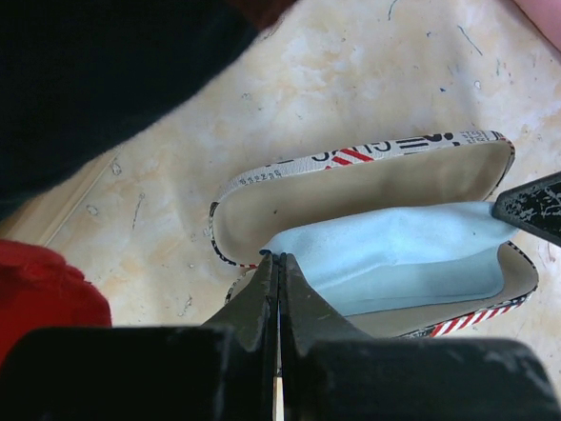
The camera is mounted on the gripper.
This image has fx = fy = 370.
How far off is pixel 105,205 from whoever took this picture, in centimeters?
19 cm.
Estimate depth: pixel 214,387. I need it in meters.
Approximately 0.03 m.
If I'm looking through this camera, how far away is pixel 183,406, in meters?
I'd estimate 0.03 m.
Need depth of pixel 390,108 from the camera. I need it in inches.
9 in or so.
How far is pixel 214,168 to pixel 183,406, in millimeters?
Around 179 mm.
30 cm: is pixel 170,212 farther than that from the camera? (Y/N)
N
